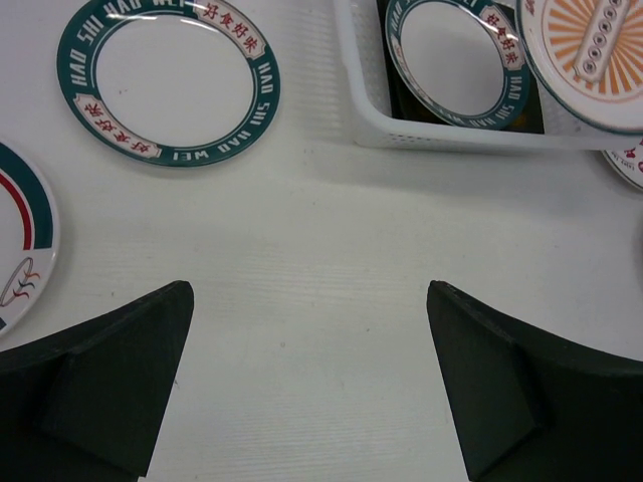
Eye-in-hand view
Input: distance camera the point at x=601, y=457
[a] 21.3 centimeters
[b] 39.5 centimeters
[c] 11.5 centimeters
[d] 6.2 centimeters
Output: [d] 6.2 centimeters
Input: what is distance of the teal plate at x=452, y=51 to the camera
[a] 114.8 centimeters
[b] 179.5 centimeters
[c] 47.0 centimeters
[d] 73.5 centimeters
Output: [c] 47.0 centimeters
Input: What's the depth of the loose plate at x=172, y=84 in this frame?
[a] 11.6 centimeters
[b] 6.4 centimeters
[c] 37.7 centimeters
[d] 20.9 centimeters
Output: [c] 37.7 centimeters
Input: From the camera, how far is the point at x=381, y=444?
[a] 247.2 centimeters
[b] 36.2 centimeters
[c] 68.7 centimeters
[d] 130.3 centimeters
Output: [b] 36.2 centimeters
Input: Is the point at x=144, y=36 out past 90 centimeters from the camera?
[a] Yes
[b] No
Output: [b] No
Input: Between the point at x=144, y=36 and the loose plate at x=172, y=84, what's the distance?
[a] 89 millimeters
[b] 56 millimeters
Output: [b] 56 millimeters
